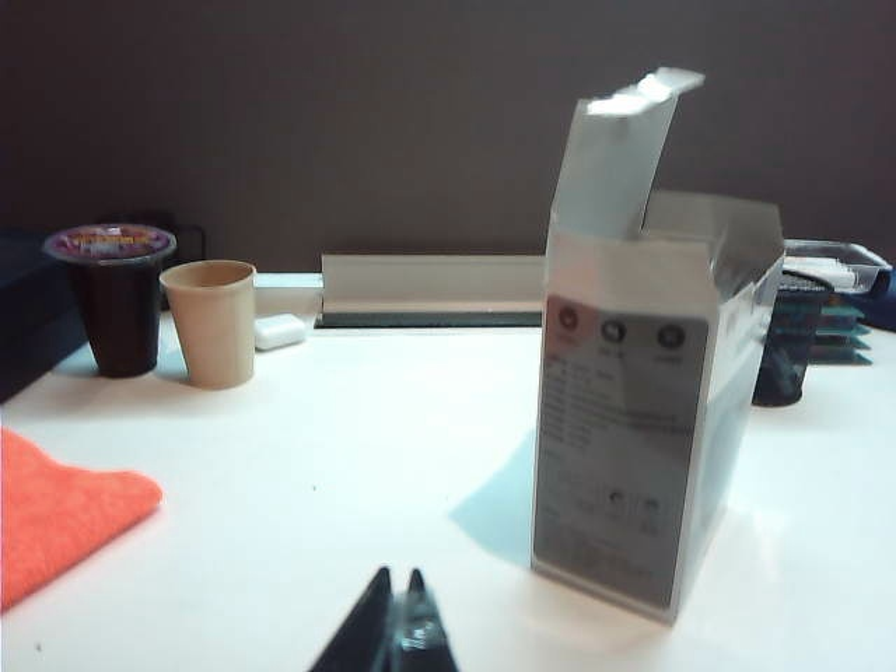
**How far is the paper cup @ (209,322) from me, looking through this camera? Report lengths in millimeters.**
507 mm.

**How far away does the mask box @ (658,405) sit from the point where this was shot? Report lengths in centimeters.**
28.0 cm.

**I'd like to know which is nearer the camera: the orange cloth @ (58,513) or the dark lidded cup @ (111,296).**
The orange cloth.

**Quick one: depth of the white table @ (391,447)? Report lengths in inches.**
18.1 in.

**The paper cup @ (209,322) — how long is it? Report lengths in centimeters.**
11.1 cm.

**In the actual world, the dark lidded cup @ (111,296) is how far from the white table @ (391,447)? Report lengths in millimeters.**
256 mm.

